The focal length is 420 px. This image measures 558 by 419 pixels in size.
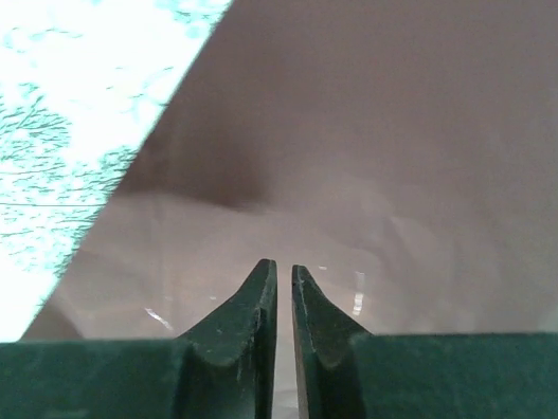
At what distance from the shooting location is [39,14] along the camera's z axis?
12.2 cm

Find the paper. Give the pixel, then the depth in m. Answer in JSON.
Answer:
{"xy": [421, 123], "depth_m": 0.172}

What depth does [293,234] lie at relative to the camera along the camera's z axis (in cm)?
17.6

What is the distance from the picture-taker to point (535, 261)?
0.23 meters

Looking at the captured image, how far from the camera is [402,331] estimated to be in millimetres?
219

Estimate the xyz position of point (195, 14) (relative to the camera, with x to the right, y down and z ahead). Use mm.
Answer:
(-27, -63, 134)

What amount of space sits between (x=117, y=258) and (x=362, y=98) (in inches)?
4.45

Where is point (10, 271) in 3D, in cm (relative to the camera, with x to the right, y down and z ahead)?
(-9.8, 2.3, 14.9)

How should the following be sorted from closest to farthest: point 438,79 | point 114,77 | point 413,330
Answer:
point 114,77 < point 438,79 < point 413,330

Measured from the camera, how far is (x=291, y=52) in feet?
0.48

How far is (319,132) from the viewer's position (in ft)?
0.53

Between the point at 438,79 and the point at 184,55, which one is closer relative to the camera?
the point at 184,55

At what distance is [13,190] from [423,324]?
19.9cm

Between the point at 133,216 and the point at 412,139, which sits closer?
the point at 133,216

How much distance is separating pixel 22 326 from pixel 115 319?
0.03m

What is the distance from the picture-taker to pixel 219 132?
151 millimetres

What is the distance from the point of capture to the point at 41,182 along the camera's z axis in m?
0.14

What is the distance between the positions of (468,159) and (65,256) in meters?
0.17

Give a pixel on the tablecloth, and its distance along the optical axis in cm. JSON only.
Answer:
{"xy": [30, 91], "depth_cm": 12.9}
